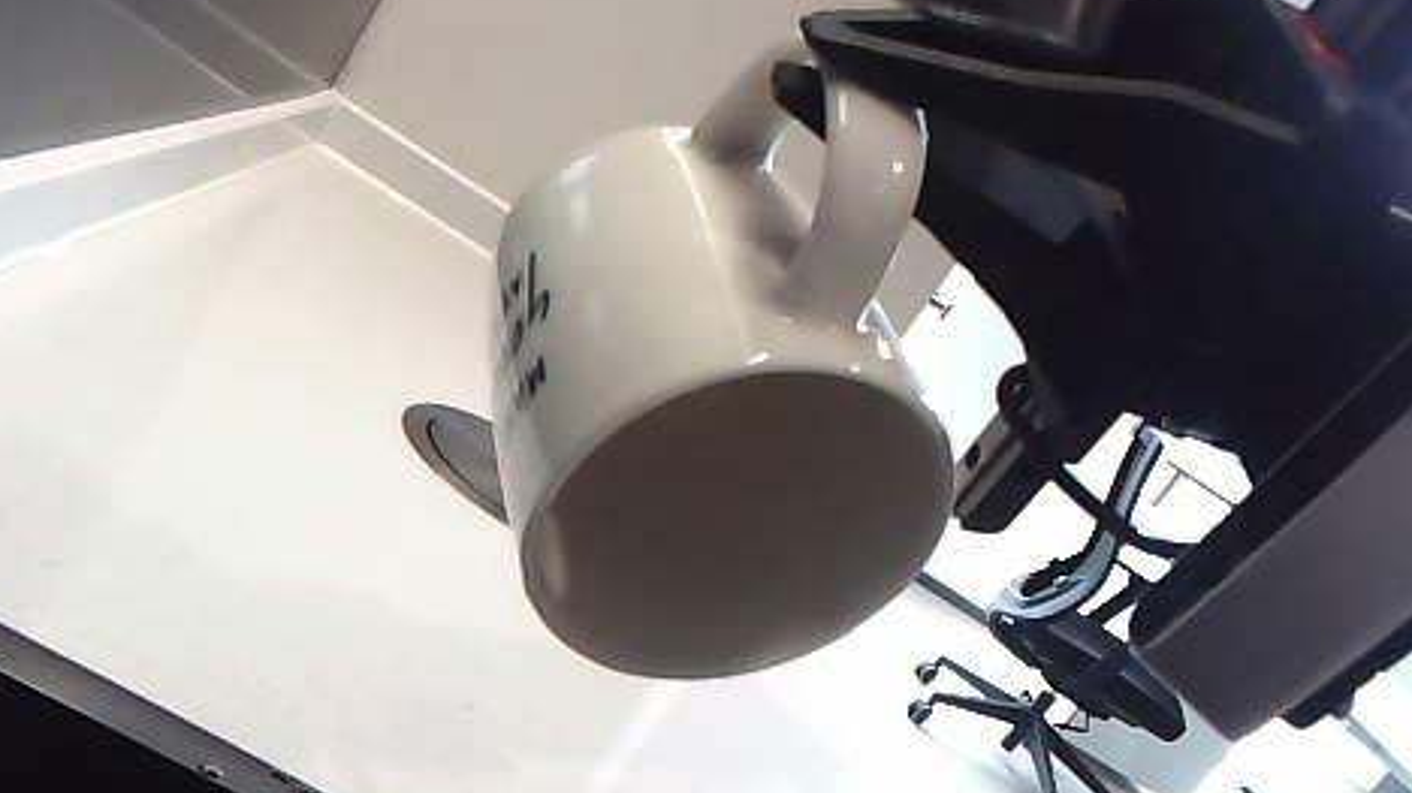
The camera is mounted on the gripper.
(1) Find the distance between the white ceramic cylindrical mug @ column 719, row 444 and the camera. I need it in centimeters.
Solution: 28.3
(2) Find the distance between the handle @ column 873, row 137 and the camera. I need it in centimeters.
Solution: 25.0
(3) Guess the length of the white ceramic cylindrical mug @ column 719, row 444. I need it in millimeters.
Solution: 123
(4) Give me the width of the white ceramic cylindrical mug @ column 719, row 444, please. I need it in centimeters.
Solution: 8.7
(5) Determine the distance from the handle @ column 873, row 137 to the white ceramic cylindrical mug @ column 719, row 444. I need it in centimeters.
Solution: 7.0
